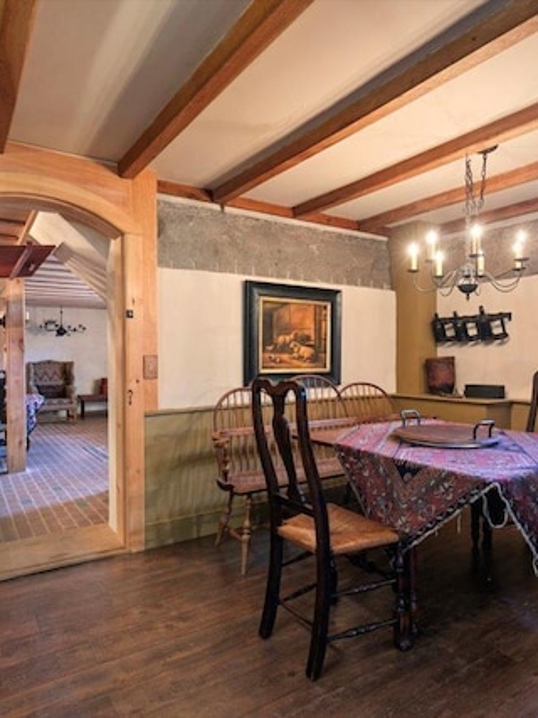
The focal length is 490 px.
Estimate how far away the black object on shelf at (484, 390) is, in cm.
405.5
